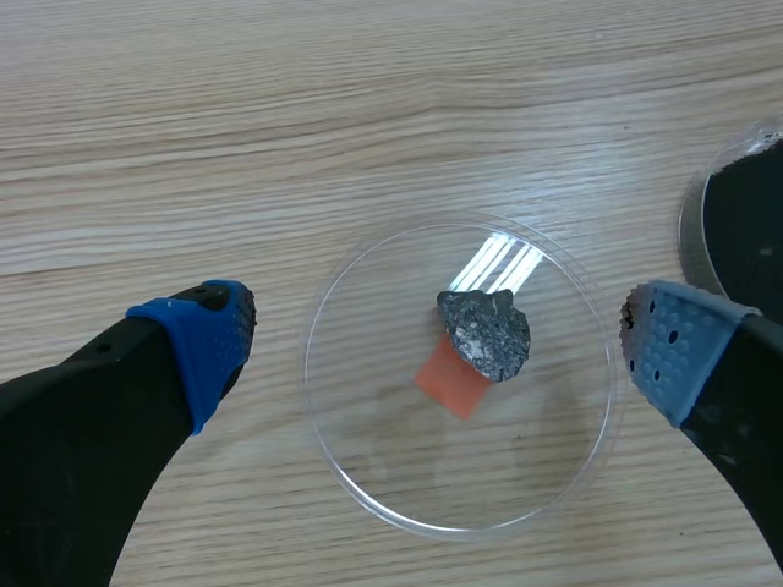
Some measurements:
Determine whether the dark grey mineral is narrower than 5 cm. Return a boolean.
true
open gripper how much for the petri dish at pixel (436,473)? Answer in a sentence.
Measured across, the petri dish at pixel (436,473) comes to 9.4 cm.
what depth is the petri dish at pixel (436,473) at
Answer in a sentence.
From the viewpoint of this photo, the petri dish at pixel (436,473) is 13.7 cm away.
